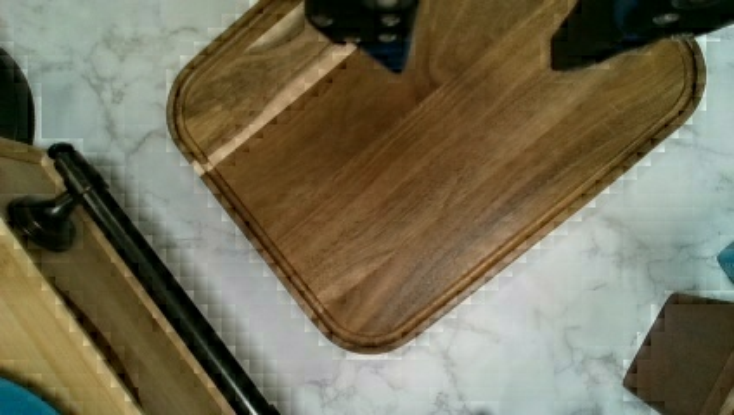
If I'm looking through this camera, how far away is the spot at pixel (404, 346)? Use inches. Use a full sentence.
The camera is separated from the spot at pixel (404, 346) by 17.9 inches.
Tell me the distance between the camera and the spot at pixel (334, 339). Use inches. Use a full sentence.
The z-distance from the camera to the spot at pixel (334, 339) is 17.4 inches.
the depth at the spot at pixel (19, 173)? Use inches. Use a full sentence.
From where the picture was taken, the spot at pixel (19, 173) is about 16.1 inches away.
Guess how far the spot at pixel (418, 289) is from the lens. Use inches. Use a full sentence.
The spot at pixel (418, 289) lies at roughly 17.3 inches from the camera.
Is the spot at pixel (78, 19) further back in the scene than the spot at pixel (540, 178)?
Yep
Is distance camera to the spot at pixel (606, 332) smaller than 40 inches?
Yep
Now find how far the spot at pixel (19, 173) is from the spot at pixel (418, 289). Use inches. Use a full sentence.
Measured in 3D, the distance from the spot at pixel (418, 289) to the spot at pixel (19, 173) is 12.7 inches.
